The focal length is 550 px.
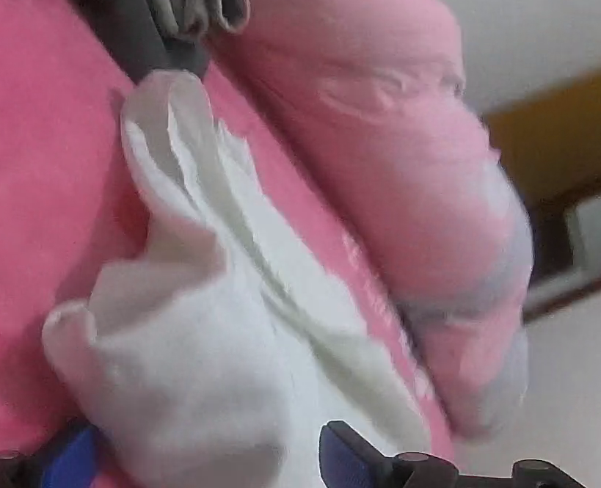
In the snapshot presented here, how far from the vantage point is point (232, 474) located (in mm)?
142

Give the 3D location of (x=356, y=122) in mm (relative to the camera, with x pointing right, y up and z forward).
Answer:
(58, 124, 551)

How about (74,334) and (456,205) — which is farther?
(456,205)

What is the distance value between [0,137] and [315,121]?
0.413 metres

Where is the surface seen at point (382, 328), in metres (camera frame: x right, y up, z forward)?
(0.106, -0.105, 0.694)

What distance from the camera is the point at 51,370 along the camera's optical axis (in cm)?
14.4

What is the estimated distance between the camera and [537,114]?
2252 millimetres

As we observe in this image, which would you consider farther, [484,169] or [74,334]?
[484,169]

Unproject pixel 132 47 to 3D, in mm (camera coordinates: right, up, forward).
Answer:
(-93, 116, 294)

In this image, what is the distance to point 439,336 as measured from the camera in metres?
0.904

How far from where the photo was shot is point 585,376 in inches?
68.36

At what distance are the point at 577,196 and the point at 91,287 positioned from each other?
2.949 meters

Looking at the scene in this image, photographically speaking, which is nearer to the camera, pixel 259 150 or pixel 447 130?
pixel 259 150

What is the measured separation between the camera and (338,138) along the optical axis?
22.36 inches

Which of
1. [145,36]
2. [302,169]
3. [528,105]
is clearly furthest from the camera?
[528,105]

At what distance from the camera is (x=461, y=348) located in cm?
92.2

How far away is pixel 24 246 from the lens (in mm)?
157

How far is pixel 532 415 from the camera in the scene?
5.657 ft

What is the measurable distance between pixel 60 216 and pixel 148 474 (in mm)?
99

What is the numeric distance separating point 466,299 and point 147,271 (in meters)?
0.750

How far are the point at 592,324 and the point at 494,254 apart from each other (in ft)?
4.695

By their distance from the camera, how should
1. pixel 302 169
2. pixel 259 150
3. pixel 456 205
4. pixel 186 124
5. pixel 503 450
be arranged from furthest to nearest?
1. pixel 503 450
2. pixel 456 205
3. pixel 302 169
4. pixel 259 150
5. pixel 186 124

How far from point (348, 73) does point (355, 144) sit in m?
0.087
